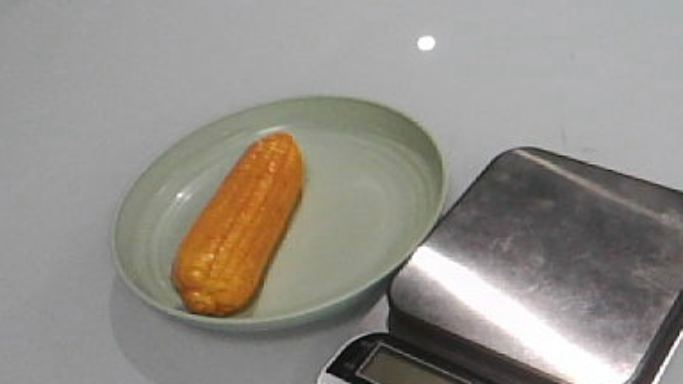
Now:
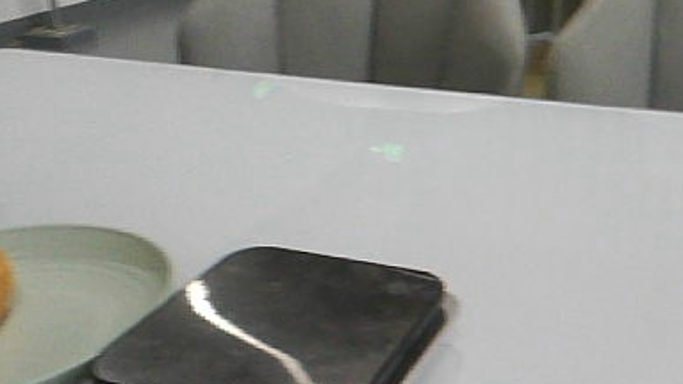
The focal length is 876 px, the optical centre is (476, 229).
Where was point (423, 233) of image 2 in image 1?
out of view
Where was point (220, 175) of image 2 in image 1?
[473, 14]
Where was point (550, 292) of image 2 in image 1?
out of view
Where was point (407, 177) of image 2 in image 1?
[670, 25]
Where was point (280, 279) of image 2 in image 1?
[552, 196]
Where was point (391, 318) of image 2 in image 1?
[667, 262]
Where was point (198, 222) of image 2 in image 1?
[458, 80]
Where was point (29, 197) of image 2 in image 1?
[297, 36]
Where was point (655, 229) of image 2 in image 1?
out of view
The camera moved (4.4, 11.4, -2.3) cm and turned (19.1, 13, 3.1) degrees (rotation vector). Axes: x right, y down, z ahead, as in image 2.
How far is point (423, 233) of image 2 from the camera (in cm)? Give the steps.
Same point in image 1: out of view, so can't triangulate
Depth: about 62.3 cm
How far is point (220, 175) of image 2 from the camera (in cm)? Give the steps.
Same point in image 1: (473, 14)
Lens distortion: small
Without the rotation = (473, 14) rotated by (-19.1, -13, -3.1) degrees = (268, 316)
Disparity in y = 316 - 175 = 141 px
Pixels from centre = 316 - 229 = 87 px
Depth = (focal length * move down - pixels from centre * move ahead) / disparity = (876 * 11.4 - 87 * (-2.3)) / 141 = (9986.4 - (-200.1)) / 141 = 10186.5 / 141 = 72.2 cm
